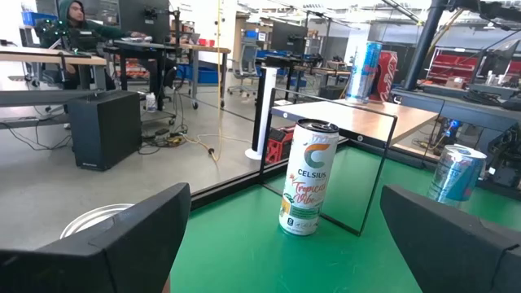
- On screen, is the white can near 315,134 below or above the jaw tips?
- The white can near 315,134 appears above the jaw tips in the picture.
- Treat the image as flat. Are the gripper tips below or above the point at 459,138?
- In the image, the gripper tips are below the point at 459,138.
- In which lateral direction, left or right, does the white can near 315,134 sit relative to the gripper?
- Confirmed: right.
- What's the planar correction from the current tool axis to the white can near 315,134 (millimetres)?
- The gripper should go 51 millimeters right and 35 millimeters down.
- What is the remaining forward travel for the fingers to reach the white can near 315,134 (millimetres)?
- Approximately 203 millimeters.
